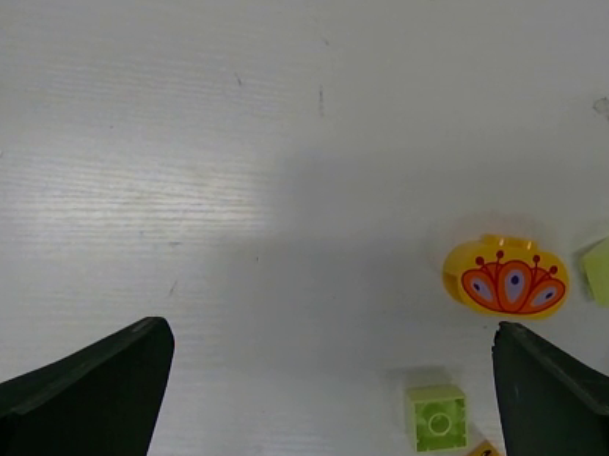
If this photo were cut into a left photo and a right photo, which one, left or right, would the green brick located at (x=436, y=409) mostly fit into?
right
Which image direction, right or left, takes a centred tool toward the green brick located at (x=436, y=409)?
right
